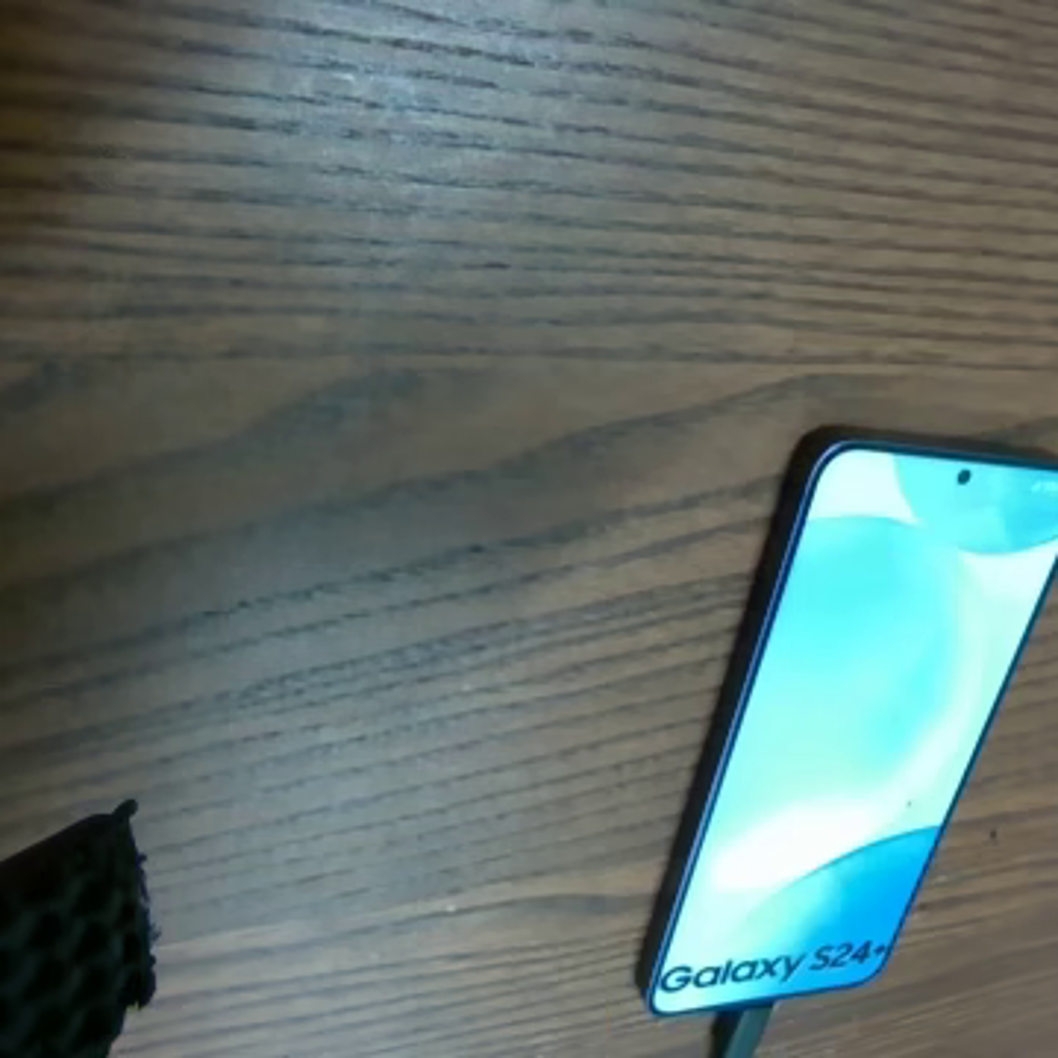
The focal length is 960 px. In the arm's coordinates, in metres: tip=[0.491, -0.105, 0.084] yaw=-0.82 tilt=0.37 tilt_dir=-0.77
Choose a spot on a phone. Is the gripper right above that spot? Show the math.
Phone: at (921, 530)
Where the gripper would land: (423, 520)
Offset right in the picture ≈ 0.105 m
Offset up in the picture ≈ -0.015 m
Picture right, in the arm's axes = (cos(yaw), sin(yaw)) = (cos(-0.82), sin(-0.82)) = (0.682, -0.731)
Picture up, in the arm's axes = (-sin(yaw), cos(yaw)) = (0.731, 0.682)
Move = offset right × picture right + offset up × picture up = 0.105 × (0.682, -0.731) + (-0.015) × (0.731, 0.682) = (0.061, -0.087) m
Target = tip + move = (0.491, -0.105) + (0.061, -0.087) = (0.552, -0.192) m
Length of the move = √(0.061² + (-0.087)²) = 0.106 m
Lined up (within 0.02 m)? 0.106 ≥ 0.02, so no
